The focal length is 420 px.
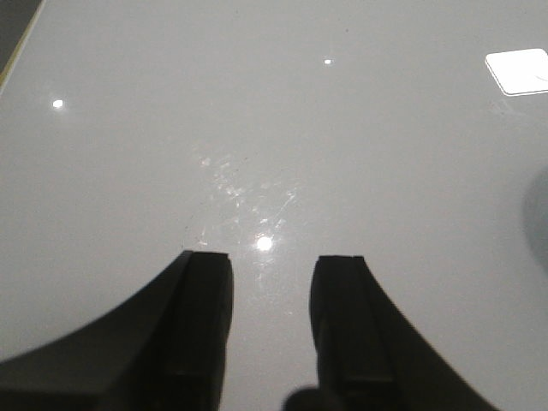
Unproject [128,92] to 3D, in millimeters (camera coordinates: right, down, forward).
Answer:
(-185, -120, 536)

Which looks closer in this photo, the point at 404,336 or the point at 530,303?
the point at 404,336

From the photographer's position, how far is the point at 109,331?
0.08 metres

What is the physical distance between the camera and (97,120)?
0.51 m

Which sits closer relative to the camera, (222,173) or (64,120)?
(222,173)

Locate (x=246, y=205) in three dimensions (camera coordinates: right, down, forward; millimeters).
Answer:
(-28, 19, 409)

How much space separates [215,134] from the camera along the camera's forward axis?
0.48 meters

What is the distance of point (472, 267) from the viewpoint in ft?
1.15

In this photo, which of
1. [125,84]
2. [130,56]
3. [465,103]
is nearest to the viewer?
[465,103]

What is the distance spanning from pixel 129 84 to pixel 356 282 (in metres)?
0.51

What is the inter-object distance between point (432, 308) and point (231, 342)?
6.29 inches

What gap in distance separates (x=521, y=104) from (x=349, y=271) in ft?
1.45

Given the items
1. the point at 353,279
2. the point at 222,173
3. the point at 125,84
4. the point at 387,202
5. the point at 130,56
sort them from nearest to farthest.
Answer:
the point at 353,279 < the point at 387,202 < the point at 222,173 < the point at 125,84 < the point at 130,56

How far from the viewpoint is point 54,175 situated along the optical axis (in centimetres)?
45.8

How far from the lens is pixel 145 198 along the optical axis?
427 mm

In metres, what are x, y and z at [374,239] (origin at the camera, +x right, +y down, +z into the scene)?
(0.089, 0.047, 0.374)

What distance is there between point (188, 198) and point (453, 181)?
25.8cm

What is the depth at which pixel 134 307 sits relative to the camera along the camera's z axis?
3.40 inches

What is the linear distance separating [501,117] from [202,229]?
333 mm

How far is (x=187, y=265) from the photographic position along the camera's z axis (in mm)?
109

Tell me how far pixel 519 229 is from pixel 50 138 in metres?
0.50

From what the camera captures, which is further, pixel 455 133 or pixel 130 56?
pixel 130 56

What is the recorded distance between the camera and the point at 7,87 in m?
0.56
